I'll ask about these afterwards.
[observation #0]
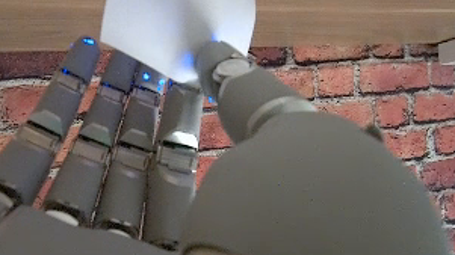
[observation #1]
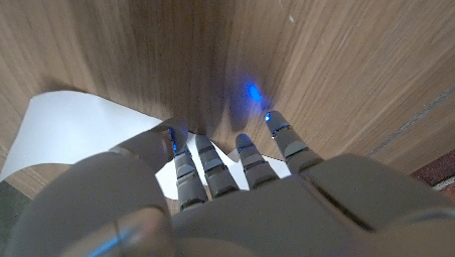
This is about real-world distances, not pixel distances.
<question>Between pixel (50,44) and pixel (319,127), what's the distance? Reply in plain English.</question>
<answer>The estimated distance from pixel (319,127) to pixel (50,44) is 10.0 in.</answer>
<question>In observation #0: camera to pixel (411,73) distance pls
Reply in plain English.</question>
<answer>The camera is separated from pixel (411,73) by 33.4 in.</answer>
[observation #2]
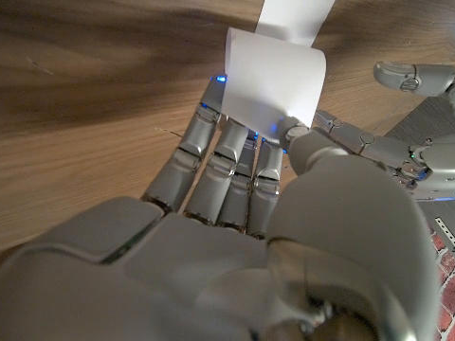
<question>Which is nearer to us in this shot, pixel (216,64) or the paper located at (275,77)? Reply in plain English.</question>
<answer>Between the paper located at (275,77) and pixel (216,64), the nearer to the camera turns out to be the paper located at (275,77).</answer>
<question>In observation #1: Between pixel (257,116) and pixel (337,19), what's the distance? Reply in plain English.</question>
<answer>A string stretched from pixel (257,116) to pixel (337,19) would measure 3.3 in.</answer>
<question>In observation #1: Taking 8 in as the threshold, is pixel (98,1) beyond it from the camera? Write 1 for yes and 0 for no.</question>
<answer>0</answer>
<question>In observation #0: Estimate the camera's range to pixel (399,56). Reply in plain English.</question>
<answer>The distance from the camera to pixel (399,56) is 33.0 in.</answer>
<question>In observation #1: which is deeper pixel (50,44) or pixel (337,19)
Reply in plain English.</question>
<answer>Checking pixel (50,44) against pixel (337,19), the farther from the camera turns out to be pixel (337,19).</answer>
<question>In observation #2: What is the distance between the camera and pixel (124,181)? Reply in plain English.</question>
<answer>Pixel (124,181) appears at a camera distance of 10.8 in.</answer>
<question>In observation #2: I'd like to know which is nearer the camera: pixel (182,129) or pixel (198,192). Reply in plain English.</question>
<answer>Comparing pixel (182,129) and pixel (198,192), the smaller distance from the camera belongs to pixel (198,192).</answer>
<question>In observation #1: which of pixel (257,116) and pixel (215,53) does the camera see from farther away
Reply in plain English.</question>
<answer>Between pixel (215,53) and pixel (257,116), the one that lies farther from the camera is pixel (257,116).</answer>
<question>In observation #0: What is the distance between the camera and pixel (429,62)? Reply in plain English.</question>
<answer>Measured from the camera, pixel (429,62) is 34.5 in away.</answer>
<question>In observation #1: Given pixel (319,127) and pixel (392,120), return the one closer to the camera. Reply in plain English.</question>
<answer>Of the two, pixel (319,127) and pixel (392,120), the one nearest the camera is pixel (319,127).</answer>
